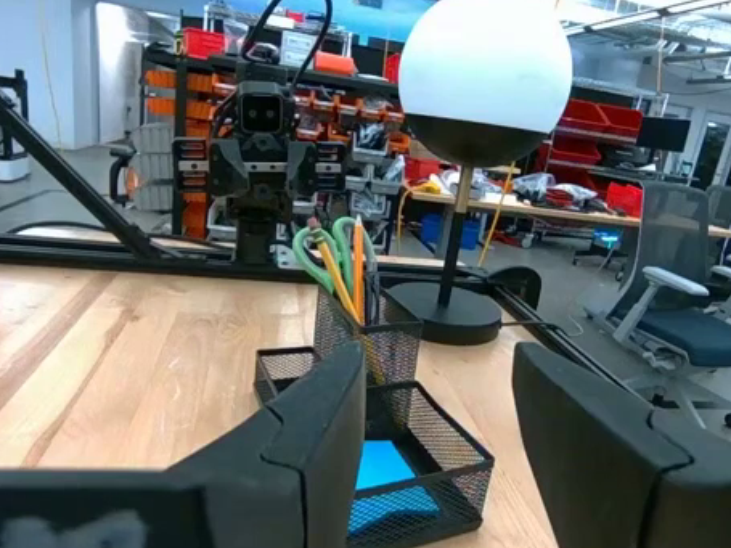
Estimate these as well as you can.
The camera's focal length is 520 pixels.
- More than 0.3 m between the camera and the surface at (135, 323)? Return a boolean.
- true
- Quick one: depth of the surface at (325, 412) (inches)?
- 2.9 in
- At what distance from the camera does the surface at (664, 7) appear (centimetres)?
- 451.5 cm
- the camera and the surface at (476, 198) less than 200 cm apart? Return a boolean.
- false
